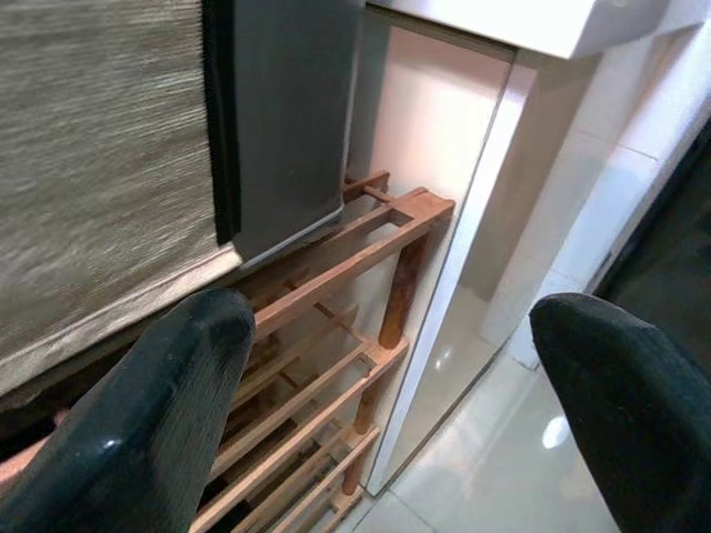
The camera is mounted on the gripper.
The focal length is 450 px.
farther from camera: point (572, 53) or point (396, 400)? I'd go with point (396, 400).
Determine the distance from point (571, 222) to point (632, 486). approx 86.7 centimeters
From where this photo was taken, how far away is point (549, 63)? The depth is 31.4 centimeters.
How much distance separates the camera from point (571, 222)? Roughly 85.2 centimeters from the viewpoint.
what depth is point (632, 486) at The depth is 7.1 centimeters.
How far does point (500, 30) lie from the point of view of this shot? Around 30.1 centimeters.
